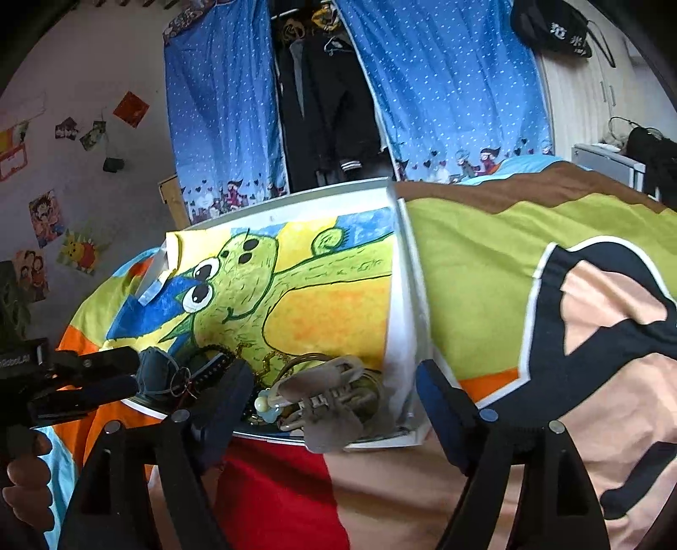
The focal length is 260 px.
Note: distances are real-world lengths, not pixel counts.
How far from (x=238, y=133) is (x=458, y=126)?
0.843 metres

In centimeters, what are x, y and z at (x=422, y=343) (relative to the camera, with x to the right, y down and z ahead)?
(5.5, 3.0, 15.3)

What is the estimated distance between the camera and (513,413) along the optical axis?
0.140 meters

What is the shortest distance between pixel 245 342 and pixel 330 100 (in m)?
0.924

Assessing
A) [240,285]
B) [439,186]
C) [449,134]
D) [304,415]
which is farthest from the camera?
[449,134]

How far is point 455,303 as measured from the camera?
196mm

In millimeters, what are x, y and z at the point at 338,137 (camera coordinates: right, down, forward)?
(17, -604, 866)

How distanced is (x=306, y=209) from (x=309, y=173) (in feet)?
2.505

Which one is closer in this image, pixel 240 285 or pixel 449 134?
pixel 240 285

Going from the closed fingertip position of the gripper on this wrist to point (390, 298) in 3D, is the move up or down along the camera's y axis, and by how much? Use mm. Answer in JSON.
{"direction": "up", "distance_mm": 33}

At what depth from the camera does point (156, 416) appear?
20.7cm

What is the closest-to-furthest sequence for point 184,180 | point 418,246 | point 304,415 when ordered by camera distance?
point 304,415
point 418,246
point 184,180

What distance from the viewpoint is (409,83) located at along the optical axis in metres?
0.645

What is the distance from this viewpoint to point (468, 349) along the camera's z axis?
7.12 inches

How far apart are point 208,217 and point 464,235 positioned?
1217 millimetres

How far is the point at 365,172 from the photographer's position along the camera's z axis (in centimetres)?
101.9

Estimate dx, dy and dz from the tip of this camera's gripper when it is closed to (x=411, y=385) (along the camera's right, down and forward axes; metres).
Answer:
(0.045, 0.017, 0.014)

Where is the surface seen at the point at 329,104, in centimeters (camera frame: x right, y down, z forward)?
(-1.7, -69.6, 76.4)

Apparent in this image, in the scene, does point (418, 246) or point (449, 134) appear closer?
point (418, 246)

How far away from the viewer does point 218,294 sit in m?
0.279

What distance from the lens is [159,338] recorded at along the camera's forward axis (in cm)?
27.1

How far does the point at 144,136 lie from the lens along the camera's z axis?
154.7 centimetres

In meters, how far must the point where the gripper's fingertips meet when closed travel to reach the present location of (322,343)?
0.074

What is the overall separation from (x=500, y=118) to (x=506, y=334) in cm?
85.3

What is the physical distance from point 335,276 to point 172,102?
1332 millimetres

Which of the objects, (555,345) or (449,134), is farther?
(449,134)

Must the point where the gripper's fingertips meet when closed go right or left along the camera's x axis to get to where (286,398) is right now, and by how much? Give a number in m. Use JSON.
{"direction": "left", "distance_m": 0.027}
